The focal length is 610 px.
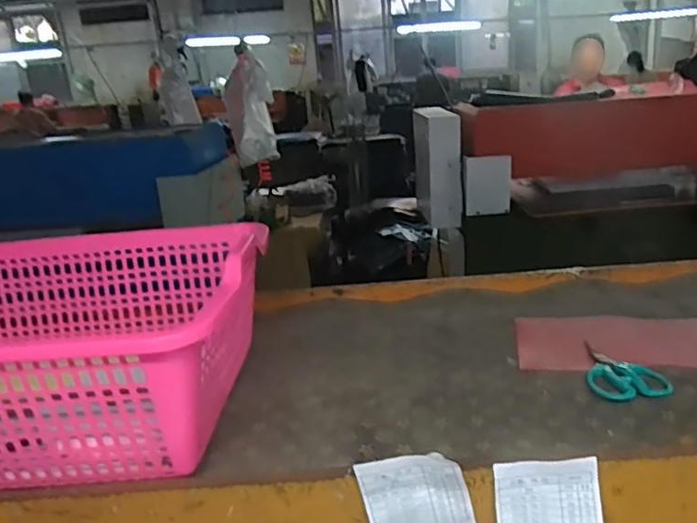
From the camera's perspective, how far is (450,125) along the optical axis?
2.645m

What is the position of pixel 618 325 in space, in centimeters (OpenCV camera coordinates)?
(37.4, 8.8, 82.1)

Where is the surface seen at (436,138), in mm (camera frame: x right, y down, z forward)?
(395, -548, 2695)

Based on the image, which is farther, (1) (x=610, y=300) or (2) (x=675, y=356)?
(1) (x=610, y=300)

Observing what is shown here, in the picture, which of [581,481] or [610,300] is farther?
[610,300]

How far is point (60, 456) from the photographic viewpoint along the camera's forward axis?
0.590 m

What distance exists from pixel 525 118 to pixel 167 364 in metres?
2.448

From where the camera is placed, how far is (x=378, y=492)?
552mm

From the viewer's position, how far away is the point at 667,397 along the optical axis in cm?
63.9

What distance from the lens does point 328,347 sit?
2.837 ft

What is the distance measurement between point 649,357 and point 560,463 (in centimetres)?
27.2

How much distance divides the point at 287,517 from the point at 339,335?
0.360 metres

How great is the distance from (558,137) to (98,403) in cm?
259.3

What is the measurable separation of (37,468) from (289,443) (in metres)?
0.241

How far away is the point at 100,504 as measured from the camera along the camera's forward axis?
0.577m

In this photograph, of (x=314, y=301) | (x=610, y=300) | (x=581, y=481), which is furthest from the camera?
(x=314, y=301)

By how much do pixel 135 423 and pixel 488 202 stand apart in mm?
2367

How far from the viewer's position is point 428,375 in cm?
75.8

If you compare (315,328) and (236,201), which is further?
(236,201)

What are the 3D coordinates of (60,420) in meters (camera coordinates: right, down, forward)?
(-0.265, 0.146, 0.577)

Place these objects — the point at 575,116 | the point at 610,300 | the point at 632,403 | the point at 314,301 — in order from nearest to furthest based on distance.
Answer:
1. the point at 632,403
2. the point at 610,300
3. the point at 314,301
4. the point at 575,116

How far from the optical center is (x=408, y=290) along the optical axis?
1.012 m

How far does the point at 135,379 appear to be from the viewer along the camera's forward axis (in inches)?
21.55
